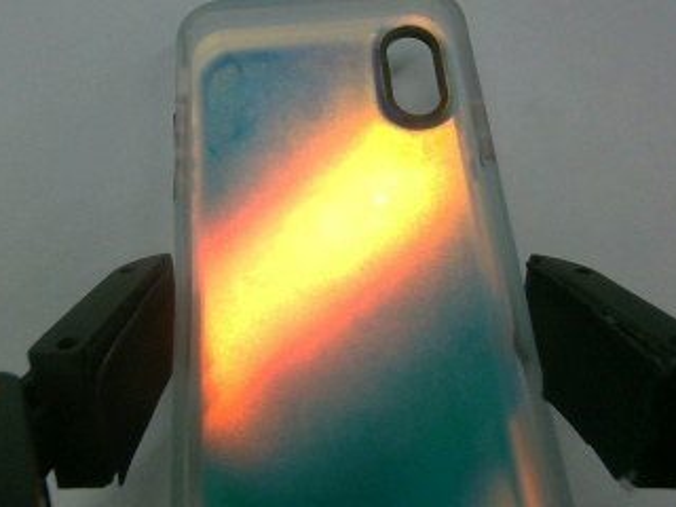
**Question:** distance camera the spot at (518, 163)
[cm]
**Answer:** 13.2

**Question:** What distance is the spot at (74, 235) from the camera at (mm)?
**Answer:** 114

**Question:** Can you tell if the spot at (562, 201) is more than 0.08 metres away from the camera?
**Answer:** yes

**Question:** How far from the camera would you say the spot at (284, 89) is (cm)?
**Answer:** 9.6

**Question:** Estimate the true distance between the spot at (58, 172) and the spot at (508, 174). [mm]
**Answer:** 124

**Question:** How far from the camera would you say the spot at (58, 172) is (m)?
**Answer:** 0.118

